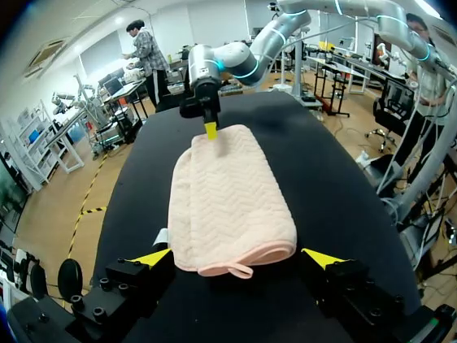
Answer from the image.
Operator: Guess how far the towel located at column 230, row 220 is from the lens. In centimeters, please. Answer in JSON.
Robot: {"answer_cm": 27.3}
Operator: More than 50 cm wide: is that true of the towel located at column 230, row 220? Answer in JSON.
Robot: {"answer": false}
